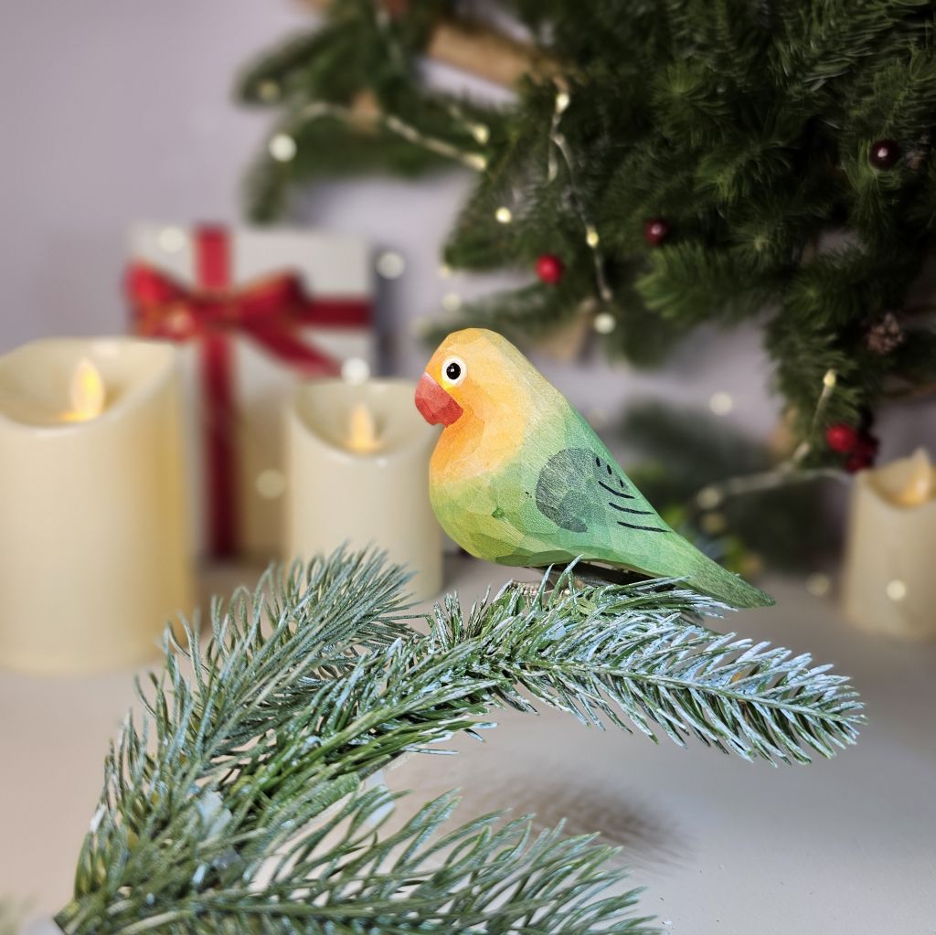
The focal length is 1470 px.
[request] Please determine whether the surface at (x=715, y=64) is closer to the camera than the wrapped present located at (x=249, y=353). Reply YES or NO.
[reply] YES
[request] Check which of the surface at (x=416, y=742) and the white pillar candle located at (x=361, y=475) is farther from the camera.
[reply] the white pillar candle located at (x=361, y=475)
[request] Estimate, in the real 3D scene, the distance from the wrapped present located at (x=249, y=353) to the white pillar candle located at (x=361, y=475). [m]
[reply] 0.166 meters
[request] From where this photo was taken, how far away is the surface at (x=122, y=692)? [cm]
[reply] 55.0 centimeters
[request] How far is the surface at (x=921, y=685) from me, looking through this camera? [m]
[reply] 0.550 meters
